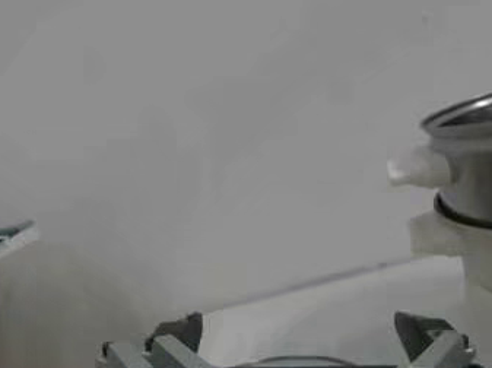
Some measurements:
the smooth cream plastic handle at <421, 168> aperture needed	48 mm.
